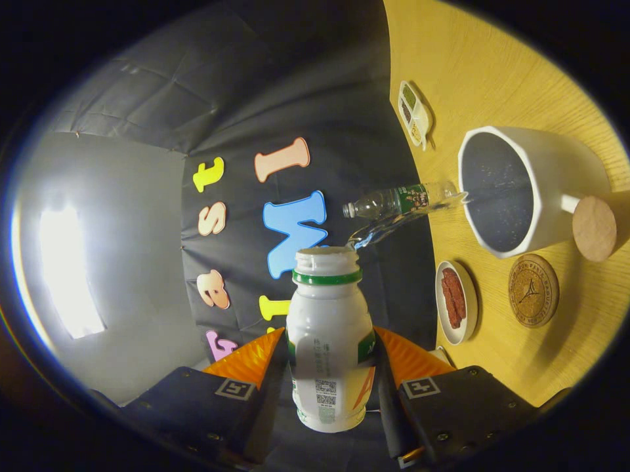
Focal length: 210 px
- What's the 3D distance the white bottle @ (329,341) to the small plate @ (456,301)? Report lengths in inches.
= 15.2
- closest to cam between the small plate @ (456,301) and the point at (508,248)?
= point at (508,248)
- how far is the point at (170,174) from the point at (447,306) in real life
Report lengths in inches.
= 62.8
- Check if the point at (185,156) is closer to camera than the white bottle @ (329,341). Yes or no?
= no
- distance from camera to the point at (170,174)? Report lengths in inches.
= 44.5
- How far is the point at (447,306) from where the picture was taken? Report lengths in inches.
= 15.4
